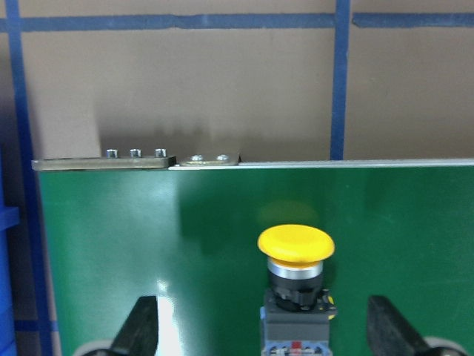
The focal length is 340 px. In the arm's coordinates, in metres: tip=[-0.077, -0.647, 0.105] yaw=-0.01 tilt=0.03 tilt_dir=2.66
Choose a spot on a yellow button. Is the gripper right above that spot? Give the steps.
Yellow button: at (301, 245)
Going straight down, the gripper lands at: (262, 268)
Gap right in the image ≈ 0.022 m
Gap up in the image ≈ 0.018 m
Image right, in the arm's axes = (cos(yaw), sin(yaw)) = (cos(-0.01), sin(-0.01)) = (1.000, -0.010)
Image up, in the arm's axes = (-sin(yaw), cos(yaw)) = (0.010, 1.000)
Move = gap right × image right + gap up × image up = 0.022 × (1.000, -0.010) + 0.018 × (0.010, 1.000) = (0.022, 0.018) m
Goal = tip + move = (-0.077, -0.647) + (0.022, 0.018) = (-0.055, -0.629) m
Length of the move = √(0.022² + 0.018²) = 0.028 m
Lined up (within 0.02 m)? 0.028 ≥ 0.02, so no
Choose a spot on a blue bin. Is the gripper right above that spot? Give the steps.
Blue bin: at (9, 214)
Going straight down, the gripper lands at: (262, 268)
Gap right in the image ≈ -0.189 m
Gap up in the image ≈ 0.023 m
Image right, in the arm's axes = (cos(yaw), sin(yaw)) = (cos(-0.01), sin(-0.01)) = (1.000, -0.010)
Image up, in the arm's axes = (-sin(yaw), cos(yaw)) = (0.010, 1.000)
Move = gap right × image right + gap up × image up = -0.189 × (1.000, -0.010) + 0.023 × (0.010, 1.000) = (-0.189, 0.025) m
Goal = tip + move = (-0.077, -0.647) + (-0.189, 0.025) = (-0.266, -0.622) m
Length of the move = √((-0.189)² + 0.025²) = 0.191 m
Lined up (within 0.02 m)? 0.191 ≥ 0.02, so no
